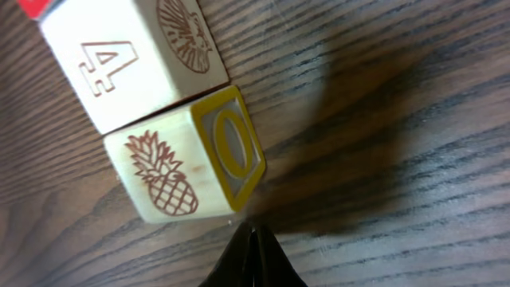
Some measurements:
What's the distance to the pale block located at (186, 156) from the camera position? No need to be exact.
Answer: 6 cm
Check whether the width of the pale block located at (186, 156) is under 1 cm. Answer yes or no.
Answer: no
